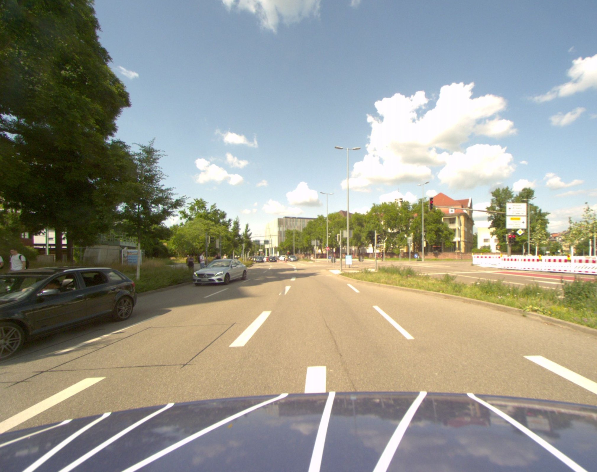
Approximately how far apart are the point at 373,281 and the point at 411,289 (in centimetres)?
288

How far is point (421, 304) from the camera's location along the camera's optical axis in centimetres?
775

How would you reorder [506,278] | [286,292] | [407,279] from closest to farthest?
1. [286,292]
2. [407,279]
3. [506,278]

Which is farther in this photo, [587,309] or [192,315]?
[192,315]

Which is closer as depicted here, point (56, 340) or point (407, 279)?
point (56, 340)

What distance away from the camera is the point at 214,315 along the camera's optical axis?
805 centimetres

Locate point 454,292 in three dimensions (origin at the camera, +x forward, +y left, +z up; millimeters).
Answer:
(8780, -5585, -1989)

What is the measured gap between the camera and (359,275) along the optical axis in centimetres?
1723

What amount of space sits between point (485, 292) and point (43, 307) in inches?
413

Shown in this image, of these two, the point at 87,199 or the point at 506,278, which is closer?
the point at 506,278

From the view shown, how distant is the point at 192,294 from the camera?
12802 mm

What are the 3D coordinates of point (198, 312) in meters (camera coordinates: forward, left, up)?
(8.65, 2.99, -2.39)

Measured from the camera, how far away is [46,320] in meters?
5.53

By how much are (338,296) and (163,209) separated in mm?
9771

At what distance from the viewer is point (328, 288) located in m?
12.8

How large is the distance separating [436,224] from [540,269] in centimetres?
5987

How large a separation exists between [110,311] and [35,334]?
1648mm

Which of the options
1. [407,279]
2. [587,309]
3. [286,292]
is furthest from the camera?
[407,279]

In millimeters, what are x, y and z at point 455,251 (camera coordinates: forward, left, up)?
(73546, -46599, -4591)

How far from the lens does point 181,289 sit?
15000mm

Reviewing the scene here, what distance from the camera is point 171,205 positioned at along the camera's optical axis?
13978mm

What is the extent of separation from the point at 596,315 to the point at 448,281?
20.4ft

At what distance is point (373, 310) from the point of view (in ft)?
24.2
